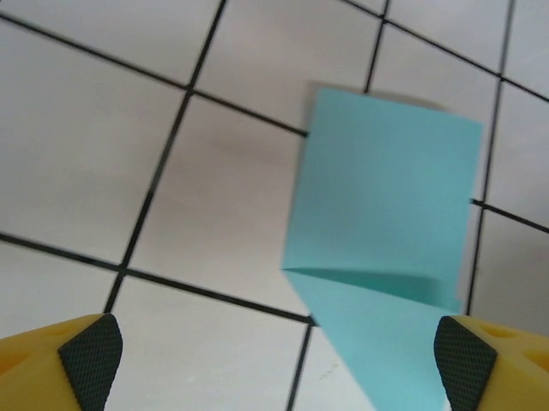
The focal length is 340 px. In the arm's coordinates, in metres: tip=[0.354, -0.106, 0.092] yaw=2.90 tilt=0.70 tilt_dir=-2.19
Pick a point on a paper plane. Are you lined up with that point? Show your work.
Paper plane: at (386, 205)
Going straight down, the gripper lands at: (228, 302)
Error right in the picture ≈ 0.094 m
Error up in the picture ≈ 0.054 m
Picture right, in the arm's axes = (cos(yaw), sin(yaw)) = (cos(2.90), sin(2.90)) = (-0.971, 0.239)
Picture up, in the arm's axes = (-sin(yaw), cos(yaw)) = (-0.239, -0.971)
Move = error right × picture right + error up × picture up = 0.094 × (-0.971, 0.239) + 0.054 × (-0.239, -0.971) = (-0.104, -0.030) m
Target = tip + move = (0.354, -0.106) + (-0.104, -0.030) = (0.250, -0.136) m
Distance to move = √((-0.104)² + (-0.030)²) = 0.108 m
Lined up (within 0.02 m)? 0.108 ≥ 0.02, so no
